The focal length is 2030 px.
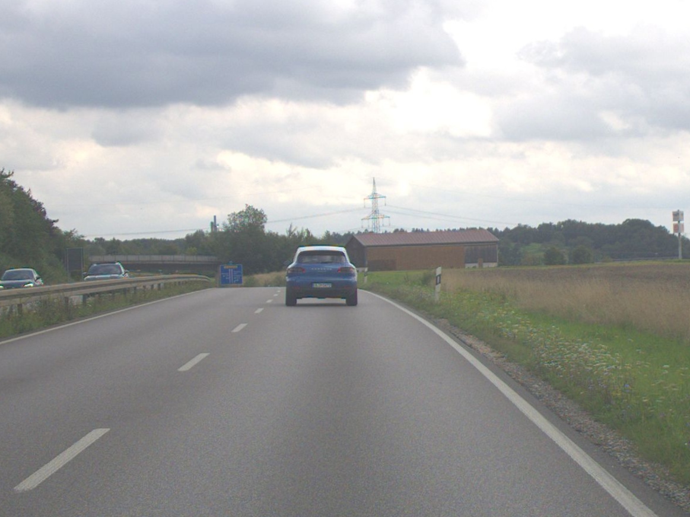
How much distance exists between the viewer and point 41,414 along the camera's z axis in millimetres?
18338

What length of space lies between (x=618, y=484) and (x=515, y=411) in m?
5.55

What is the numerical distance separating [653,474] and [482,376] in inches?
380

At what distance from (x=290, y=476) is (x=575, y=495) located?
6.53ft

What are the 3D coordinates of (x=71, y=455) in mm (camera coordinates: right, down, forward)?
(-1971, 1409, 14702)

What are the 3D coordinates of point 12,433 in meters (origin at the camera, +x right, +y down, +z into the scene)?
(-2.67, 1.40, 16.43)

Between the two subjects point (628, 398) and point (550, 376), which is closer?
point (628, 398)

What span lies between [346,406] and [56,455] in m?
4.69

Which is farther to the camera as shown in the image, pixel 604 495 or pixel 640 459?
pixel 640 459

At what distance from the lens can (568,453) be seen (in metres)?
14.6

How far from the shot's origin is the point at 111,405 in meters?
19.2

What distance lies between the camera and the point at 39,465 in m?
14.0

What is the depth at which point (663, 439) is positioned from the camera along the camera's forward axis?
50.4ft

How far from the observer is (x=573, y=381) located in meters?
22.1

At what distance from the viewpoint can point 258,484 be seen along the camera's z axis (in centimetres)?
1269

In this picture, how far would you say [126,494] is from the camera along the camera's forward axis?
12.3 m

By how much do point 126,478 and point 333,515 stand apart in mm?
2333

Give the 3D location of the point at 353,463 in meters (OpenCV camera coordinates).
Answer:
(0.06, 1.41, 14.05)

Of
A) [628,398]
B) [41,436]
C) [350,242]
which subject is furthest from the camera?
[350,242]

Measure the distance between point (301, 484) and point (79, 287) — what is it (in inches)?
1408

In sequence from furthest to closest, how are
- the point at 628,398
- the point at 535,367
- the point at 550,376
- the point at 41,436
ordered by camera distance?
the point at 535,367 → the point at 550,376 → the point at 628,398 → the point at 41,436

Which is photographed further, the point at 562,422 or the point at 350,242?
the point at 350,242

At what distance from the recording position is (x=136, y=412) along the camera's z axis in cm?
1823
